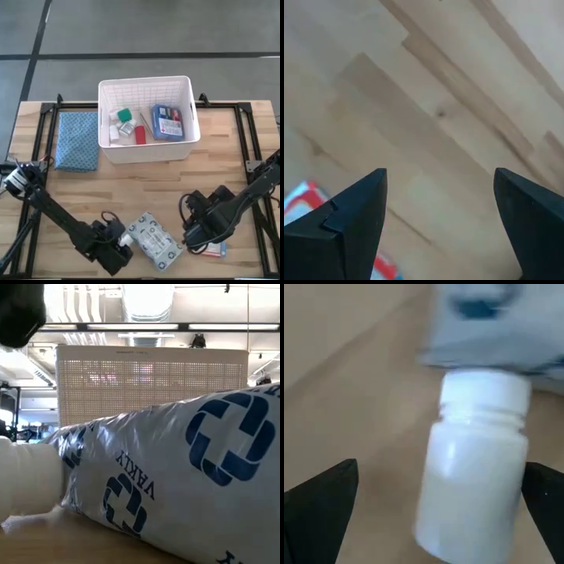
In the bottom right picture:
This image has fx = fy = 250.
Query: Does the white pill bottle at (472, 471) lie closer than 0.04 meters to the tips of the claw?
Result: Yep.
